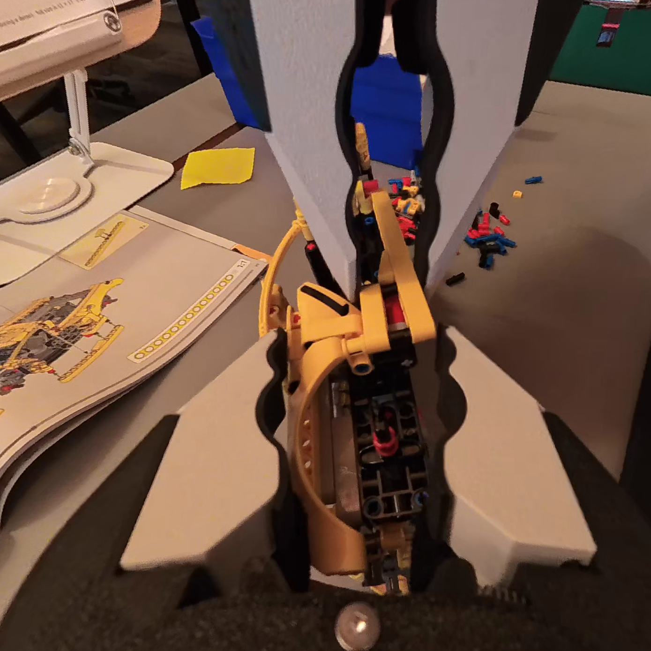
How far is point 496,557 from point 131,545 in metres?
0.06

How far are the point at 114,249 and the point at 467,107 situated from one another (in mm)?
368

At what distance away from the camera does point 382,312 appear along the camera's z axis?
0.431 feet

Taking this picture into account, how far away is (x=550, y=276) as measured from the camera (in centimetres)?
29.6

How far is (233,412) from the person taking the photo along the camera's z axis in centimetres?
9.2

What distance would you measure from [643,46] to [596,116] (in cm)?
26.8

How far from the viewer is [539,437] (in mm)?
78

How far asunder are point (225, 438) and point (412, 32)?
132 millimetres

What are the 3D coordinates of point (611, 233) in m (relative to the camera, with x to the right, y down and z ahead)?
(0.256, -0.082, 0.320)

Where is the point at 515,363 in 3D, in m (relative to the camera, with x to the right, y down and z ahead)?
(0.133, 0.027, 0.248)

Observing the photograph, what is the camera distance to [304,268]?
13.41 inches

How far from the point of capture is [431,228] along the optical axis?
12.6cm

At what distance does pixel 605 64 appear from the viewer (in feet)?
1.81

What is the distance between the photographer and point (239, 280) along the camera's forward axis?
33.7 centimetres

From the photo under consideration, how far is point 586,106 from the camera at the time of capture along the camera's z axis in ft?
1.56

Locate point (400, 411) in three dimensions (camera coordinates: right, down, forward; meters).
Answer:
(0.027, 0.032, 0.132)
